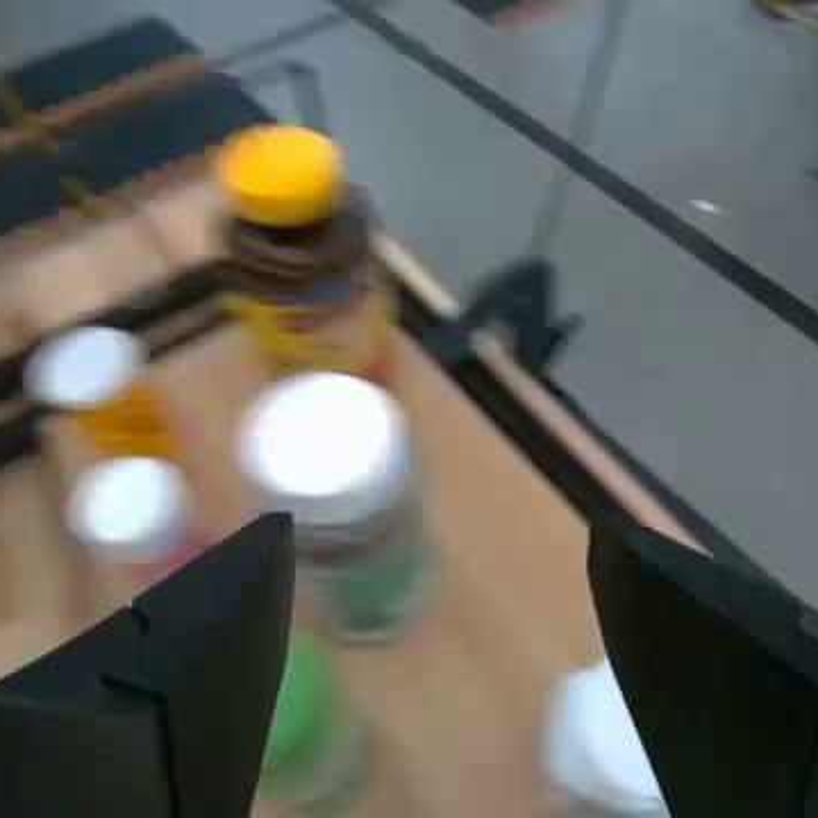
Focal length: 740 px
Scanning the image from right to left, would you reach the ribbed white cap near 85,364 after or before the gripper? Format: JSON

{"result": "after"}

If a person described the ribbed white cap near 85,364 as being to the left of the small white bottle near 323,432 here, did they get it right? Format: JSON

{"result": "yes"}

